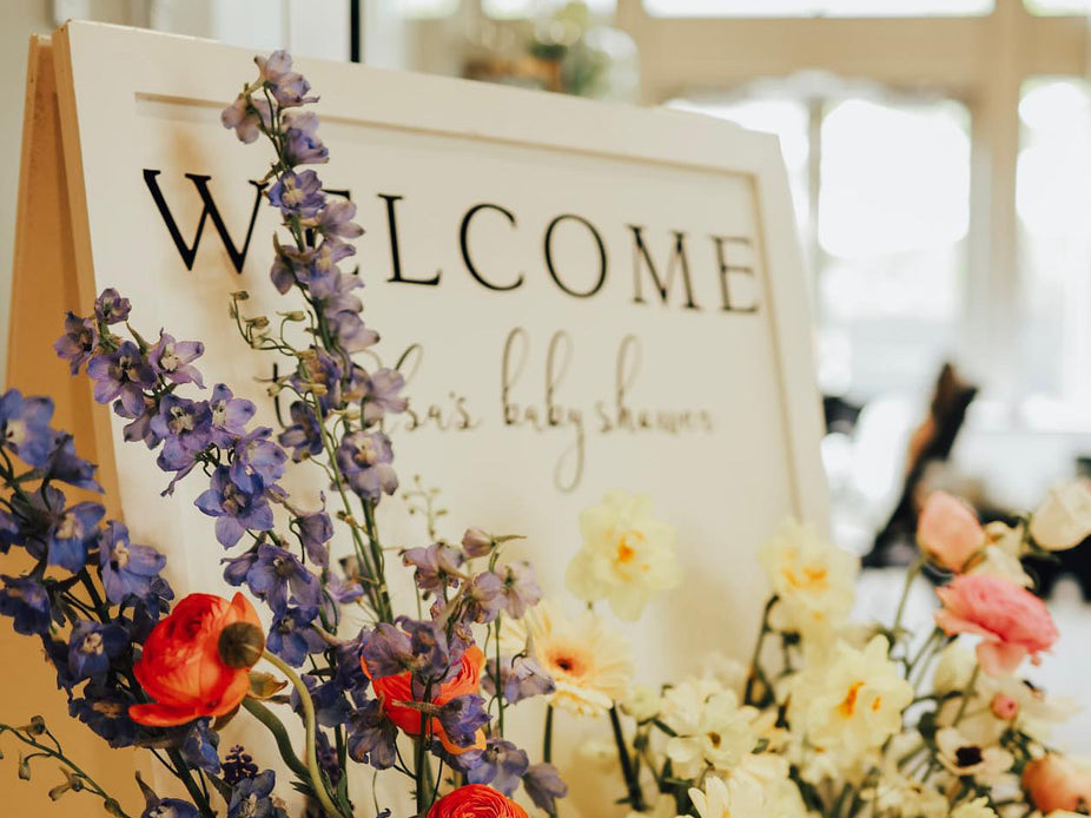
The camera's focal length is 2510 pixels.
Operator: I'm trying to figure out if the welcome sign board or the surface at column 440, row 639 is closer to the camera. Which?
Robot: The surface at column 440, row 639 is closer.
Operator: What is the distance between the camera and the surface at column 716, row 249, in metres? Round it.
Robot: It's 2.0 m away.
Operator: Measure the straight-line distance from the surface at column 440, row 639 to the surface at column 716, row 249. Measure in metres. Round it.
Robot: Looks like 0.6 m.
